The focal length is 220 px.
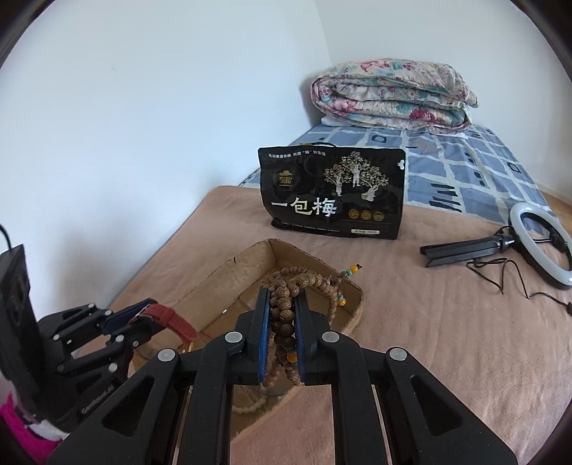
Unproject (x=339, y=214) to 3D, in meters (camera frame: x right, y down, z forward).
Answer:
(0.092, -0.037, 0.339)

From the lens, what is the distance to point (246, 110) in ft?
1.994

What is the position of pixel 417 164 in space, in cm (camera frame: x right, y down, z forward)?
(39.6, -21.5, 52.5)

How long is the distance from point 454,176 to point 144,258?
0.821 m

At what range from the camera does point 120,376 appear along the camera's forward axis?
0.304 feet

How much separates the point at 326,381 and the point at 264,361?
24 millimetres

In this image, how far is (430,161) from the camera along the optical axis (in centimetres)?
52.4

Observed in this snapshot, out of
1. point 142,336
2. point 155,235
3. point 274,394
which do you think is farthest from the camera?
point 155,235

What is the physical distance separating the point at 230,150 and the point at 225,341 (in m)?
0.614

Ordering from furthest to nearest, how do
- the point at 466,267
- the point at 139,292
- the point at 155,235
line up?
the point at 155,235
the point at 139,292
the point at 466,267

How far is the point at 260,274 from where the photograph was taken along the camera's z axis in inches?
12.97

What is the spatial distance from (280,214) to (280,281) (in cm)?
27.4

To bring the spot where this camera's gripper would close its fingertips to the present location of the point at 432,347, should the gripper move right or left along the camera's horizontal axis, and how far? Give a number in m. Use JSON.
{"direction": "right", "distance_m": 0.179}

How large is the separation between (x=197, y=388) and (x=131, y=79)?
1.755 ft

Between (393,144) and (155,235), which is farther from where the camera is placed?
(393,144)

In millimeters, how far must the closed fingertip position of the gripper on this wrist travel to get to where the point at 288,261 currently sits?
184

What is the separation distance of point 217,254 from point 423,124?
919 millimetres

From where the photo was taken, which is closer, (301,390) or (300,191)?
(301,390)

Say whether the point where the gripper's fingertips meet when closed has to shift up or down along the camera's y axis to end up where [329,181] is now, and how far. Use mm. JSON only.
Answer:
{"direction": "up", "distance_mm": 123}

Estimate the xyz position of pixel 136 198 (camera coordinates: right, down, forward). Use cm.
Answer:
(-31.4, -8.5, 39.6)

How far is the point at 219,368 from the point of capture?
0.197ft

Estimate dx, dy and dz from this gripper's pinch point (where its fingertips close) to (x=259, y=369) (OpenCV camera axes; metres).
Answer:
(-0.009, 0.009, -0.062)

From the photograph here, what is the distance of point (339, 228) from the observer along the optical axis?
0.353 metres

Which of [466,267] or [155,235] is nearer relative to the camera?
[466,267]

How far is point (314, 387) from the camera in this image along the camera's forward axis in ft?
0.662

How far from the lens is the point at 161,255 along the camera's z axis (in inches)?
17.19

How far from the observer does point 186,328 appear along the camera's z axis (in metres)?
0.141
